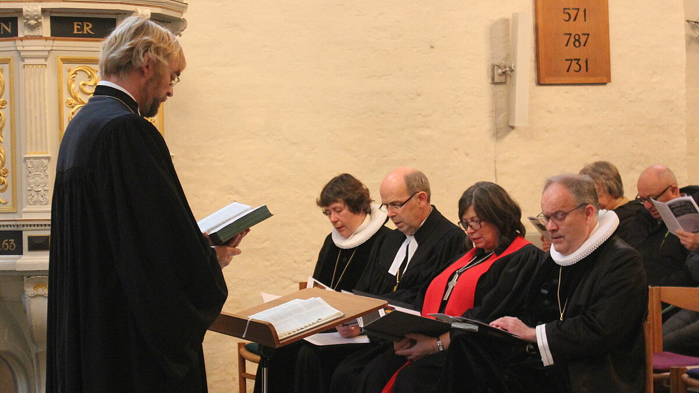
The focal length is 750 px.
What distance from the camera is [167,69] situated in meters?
2.57

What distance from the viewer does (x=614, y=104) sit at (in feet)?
22.0

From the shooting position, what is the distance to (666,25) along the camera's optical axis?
675cm

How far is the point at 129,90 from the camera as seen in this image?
8.40 feet

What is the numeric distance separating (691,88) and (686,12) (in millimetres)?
729

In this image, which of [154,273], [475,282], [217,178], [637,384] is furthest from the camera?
[217,178]

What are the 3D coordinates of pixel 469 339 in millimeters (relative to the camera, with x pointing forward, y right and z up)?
(3309, 532, -635)

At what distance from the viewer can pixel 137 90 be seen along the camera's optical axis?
2.57 metres

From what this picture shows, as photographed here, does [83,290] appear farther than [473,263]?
No

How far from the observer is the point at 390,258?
470cm

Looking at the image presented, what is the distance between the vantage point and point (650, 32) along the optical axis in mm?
6718

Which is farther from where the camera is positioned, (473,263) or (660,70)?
(660,70)

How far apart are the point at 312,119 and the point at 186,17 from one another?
4.17 feet

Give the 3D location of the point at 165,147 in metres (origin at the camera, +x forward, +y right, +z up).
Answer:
(2.48, -0.61, 0.16)

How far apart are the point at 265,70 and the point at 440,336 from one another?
3.13m

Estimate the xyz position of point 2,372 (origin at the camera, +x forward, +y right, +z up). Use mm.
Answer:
(5629, -2617, -1327)

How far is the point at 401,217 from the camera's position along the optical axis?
450 cm

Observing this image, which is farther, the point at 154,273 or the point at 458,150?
the point at 458,150

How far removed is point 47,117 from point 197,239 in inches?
100

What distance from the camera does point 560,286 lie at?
11.0 ft

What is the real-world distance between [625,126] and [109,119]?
541cm

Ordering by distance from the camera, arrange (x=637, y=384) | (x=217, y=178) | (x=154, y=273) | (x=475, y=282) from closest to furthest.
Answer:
(x=154, y=273) → (x=637, y=384) → (x=475, y=282) → (x=217, y=178)

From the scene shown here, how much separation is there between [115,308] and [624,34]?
5.65m
